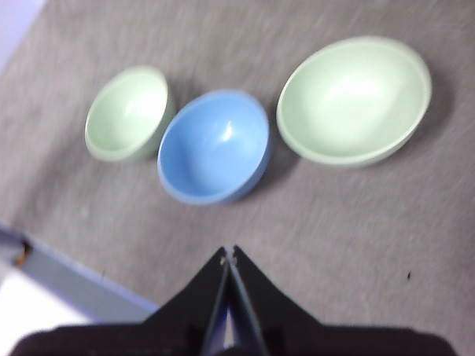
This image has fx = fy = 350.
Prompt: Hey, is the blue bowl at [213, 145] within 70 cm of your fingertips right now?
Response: yep

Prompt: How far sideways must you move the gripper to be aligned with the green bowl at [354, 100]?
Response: For the green bowl at [354, 100]: 13.7 cm to the right.

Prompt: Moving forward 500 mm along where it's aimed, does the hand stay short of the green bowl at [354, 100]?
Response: nope

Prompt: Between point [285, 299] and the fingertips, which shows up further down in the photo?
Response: Point [285, 299] is further down in the photo.

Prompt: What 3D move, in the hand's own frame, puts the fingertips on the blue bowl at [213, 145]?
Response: The TCP reaches the blue bowl at [213, 145] after a tool-frame translation of 2.0 cm to the left, 4.3 cm down and 33.3 cm forward.

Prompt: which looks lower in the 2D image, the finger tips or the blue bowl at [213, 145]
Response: In the 2D image, the finger tips appear lower than the blue bowl at [213, 145].

